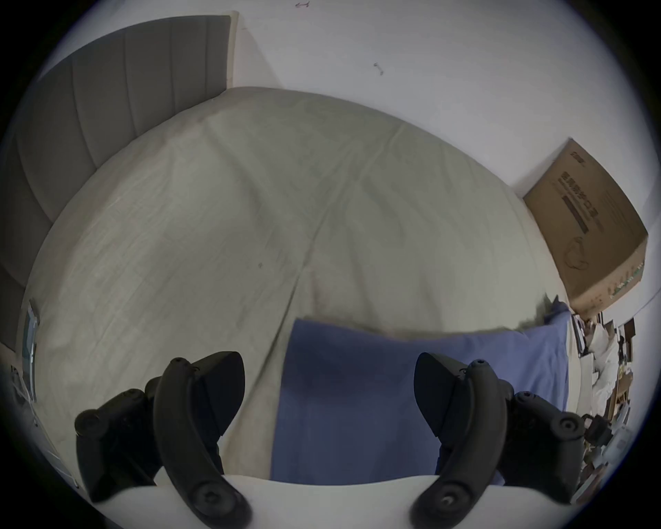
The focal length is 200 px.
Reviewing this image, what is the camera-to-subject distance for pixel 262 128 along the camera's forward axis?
301mm

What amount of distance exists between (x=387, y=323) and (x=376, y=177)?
22.3 cm

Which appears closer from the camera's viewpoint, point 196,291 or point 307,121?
point 196,291

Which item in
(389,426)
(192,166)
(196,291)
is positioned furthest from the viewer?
(192,166)

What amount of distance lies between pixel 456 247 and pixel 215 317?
0.298 m

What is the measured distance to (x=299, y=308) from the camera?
153 millimetres

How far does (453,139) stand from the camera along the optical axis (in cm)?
59.1

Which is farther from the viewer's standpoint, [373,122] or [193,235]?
[373,122]

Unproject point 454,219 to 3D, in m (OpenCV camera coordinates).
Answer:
(0.205, -0.075, 0.278)

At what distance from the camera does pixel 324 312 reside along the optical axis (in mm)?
156

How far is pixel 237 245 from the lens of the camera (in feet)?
0.554

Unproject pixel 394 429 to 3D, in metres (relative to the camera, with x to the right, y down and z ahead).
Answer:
(0.050, 0.129, 0.113)

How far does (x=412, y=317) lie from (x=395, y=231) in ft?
0.342

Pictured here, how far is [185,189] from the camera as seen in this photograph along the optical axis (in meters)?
0.189

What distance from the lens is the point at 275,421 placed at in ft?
0.345

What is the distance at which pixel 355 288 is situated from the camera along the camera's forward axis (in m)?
0.174

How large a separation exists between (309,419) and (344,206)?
21.5cm

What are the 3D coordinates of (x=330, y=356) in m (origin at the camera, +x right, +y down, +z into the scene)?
(0.000, 0.068, 0.135)

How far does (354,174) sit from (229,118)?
32.1cm

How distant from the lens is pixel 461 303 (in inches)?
7.63

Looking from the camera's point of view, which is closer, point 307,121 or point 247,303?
point 247,303

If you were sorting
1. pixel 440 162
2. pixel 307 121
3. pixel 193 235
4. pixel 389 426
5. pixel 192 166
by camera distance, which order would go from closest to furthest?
pixel 389 426
pixel 193 235
pixel 192 166
pixel 307 121
pixel 440 162

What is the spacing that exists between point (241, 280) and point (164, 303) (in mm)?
75
